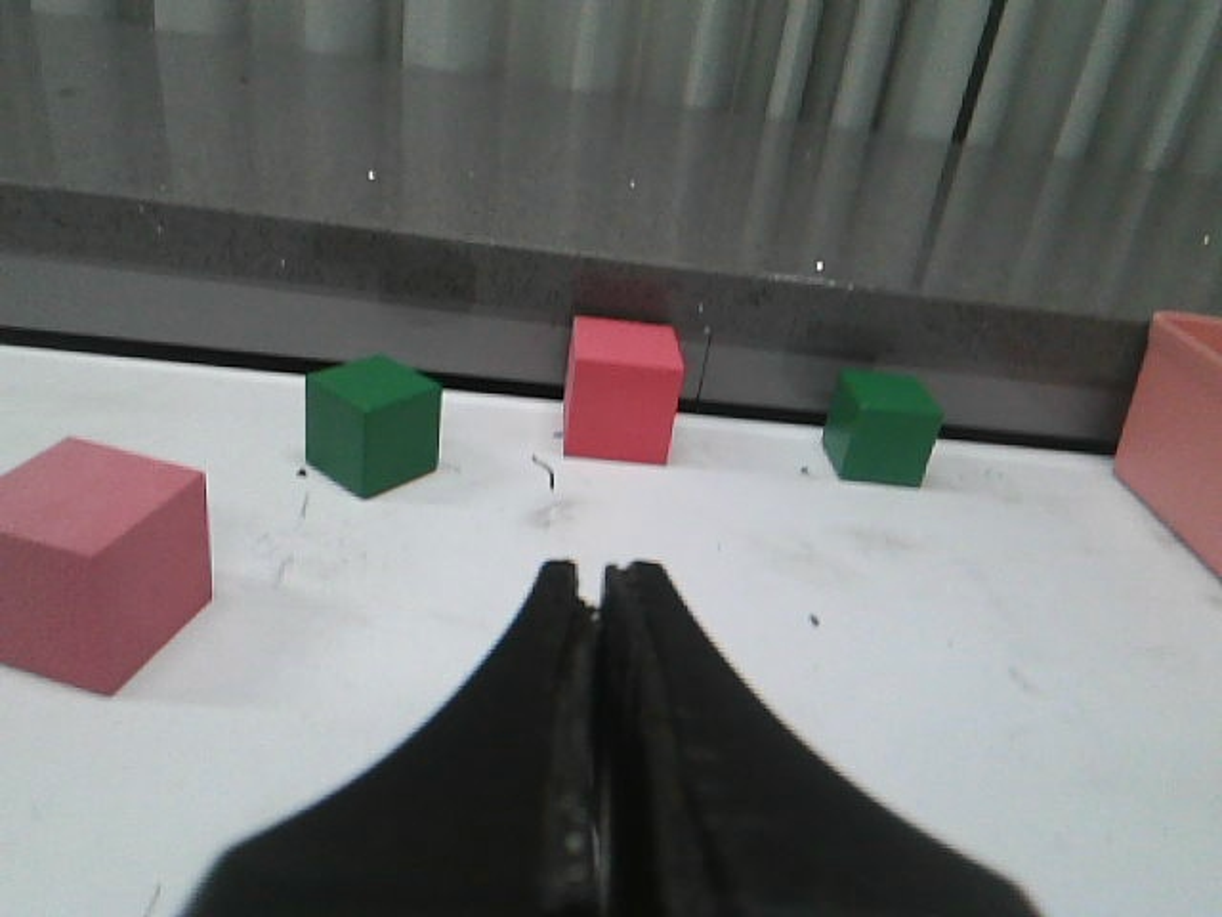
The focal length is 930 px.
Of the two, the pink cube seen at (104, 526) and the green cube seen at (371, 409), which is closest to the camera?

the pink cube

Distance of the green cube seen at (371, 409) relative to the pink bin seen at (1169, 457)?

around 44.5 centimetres

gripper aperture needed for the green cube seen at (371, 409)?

around 6.4 centimetres

